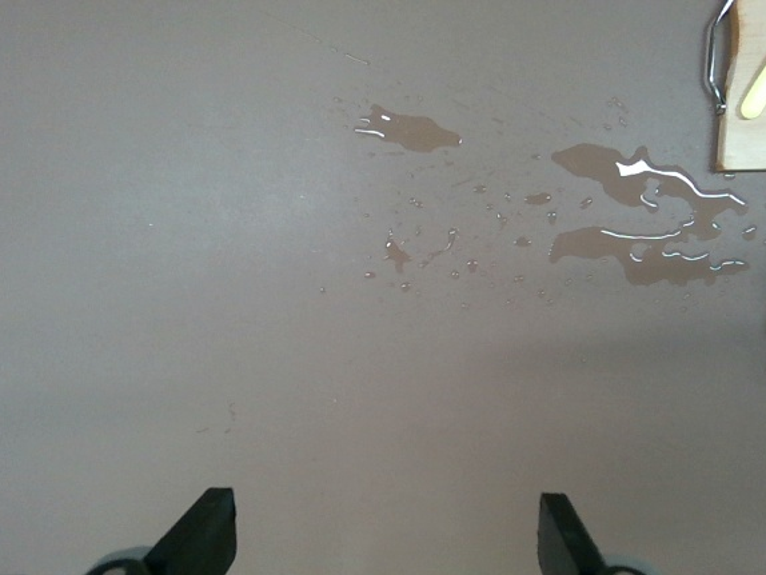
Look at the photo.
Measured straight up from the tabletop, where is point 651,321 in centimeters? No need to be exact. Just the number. 0
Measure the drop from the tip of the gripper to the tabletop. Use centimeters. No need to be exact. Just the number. 44
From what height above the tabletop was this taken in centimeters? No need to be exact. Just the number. 59
